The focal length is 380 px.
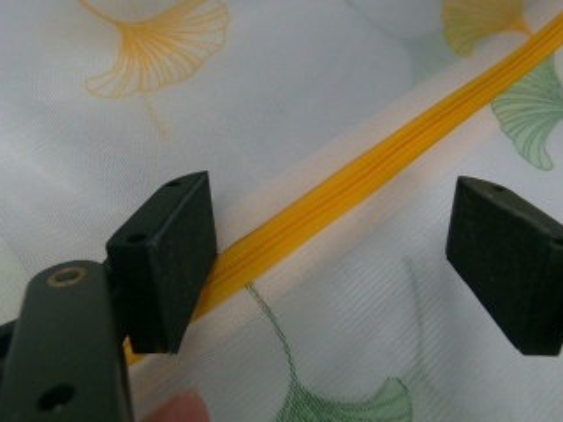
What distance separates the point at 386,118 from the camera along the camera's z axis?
0.404 feet

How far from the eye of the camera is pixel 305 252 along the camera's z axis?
10.7 centimetres

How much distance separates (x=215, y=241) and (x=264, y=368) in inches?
1.39

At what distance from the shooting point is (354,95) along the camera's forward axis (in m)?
0.12

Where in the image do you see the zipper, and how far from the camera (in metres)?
[373,167], 0.117 metres

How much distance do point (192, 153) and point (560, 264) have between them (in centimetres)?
9.5

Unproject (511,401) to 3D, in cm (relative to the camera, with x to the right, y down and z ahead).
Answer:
(6.1, 5.1, 9.8)

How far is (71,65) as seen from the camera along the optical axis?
0.398 ft

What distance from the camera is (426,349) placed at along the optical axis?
102 millimetres

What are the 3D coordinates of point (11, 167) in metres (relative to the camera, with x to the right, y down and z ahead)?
(-0.075, -0.012, 0.110)

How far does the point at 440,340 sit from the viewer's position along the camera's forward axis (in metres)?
0.10

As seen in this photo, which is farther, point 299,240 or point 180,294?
point 299,240

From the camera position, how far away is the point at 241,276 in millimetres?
104

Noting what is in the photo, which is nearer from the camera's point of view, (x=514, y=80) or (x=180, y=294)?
(x=180, y=294)

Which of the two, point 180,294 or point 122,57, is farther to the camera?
point 122,57

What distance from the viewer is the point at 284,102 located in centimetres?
12.1

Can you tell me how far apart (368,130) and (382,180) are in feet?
0.06

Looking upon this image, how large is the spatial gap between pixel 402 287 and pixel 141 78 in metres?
0.10
